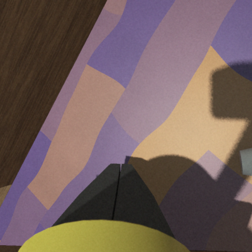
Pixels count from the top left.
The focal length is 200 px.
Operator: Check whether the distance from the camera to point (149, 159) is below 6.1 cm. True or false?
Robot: false
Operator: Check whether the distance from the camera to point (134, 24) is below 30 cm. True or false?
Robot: true
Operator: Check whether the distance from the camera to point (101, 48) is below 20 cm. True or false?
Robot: true
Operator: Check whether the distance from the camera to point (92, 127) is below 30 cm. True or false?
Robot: true
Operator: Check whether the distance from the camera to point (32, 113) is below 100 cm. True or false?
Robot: true
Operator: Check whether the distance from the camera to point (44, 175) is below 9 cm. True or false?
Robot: false
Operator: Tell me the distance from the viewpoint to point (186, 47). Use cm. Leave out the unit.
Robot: 13.1
